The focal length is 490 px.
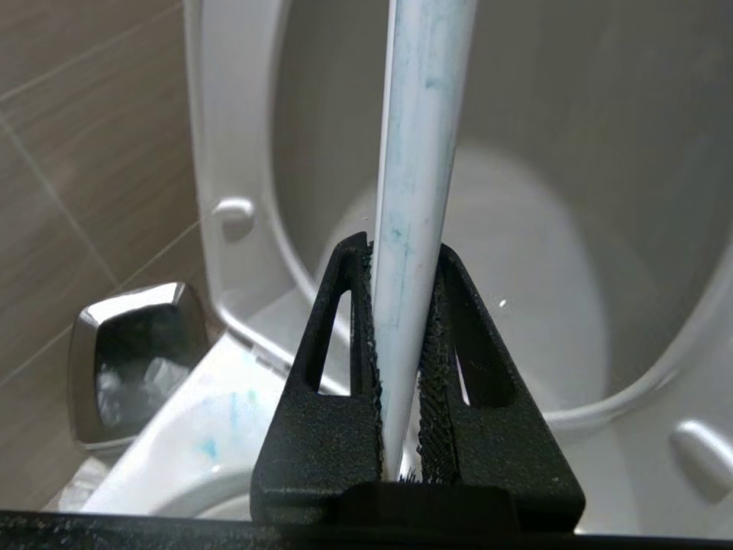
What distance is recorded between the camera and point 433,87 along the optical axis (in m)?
0.076

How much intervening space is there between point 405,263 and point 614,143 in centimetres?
13.5

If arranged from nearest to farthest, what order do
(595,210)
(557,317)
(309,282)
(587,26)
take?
1. (587,26)
2. (595,210)
3. (557,317)
4. (309,282)

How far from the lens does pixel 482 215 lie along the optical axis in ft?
0.797

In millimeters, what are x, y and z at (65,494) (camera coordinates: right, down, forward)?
(-515, 375, 805)

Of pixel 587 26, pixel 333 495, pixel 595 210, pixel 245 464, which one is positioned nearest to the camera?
pixel 333 495

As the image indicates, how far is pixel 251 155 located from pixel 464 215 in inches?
5.26

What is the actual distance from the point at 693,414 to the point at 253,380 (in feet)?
1.151

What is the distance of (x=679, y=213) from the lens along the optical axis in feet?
0.615

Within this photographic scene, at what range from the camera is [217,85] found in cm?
27.6

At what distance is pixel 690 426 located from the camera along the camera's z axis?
22.9 centimetres

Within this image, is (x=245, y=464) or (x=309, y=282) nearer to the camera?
(x=309, y=282)

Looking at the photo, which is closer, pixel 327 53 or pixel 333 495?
pixel 333 495

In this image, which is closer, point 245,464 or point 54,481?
point 245,464

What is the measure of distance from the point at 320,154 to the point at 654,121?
0.162 metres

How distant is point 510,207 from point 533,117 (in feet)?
0.151

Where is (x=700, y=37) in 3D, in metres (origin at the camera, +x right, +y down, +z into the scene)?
(0.098, -0.070, 0.146)

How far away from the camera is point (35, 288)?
61.2 cm

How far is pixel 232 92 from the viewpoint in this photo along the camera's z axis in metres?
0.271

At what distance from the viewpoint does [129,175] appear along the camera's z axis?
25.63 inches

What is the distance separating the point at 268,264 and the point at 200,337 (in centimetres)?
34.2

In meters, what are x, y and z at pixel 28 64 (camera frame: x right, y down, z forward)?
(-0.356, -0.222, 0.494)

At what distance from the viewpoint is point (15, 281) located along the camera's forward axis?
0.584 m
